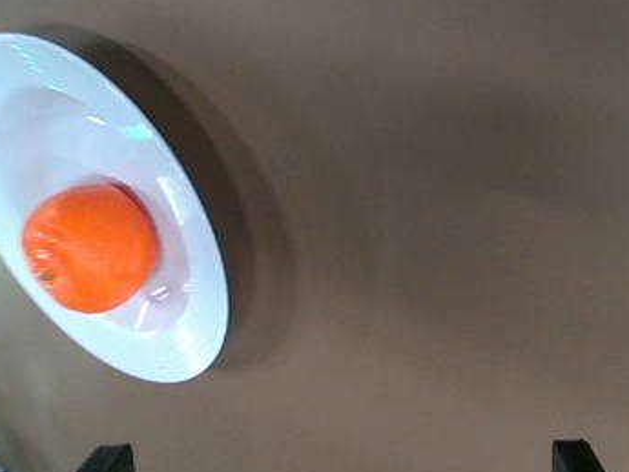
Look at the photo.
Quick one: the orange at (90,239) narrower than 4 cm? Nope.
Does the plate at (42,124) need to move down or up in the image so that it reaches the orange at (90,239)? down
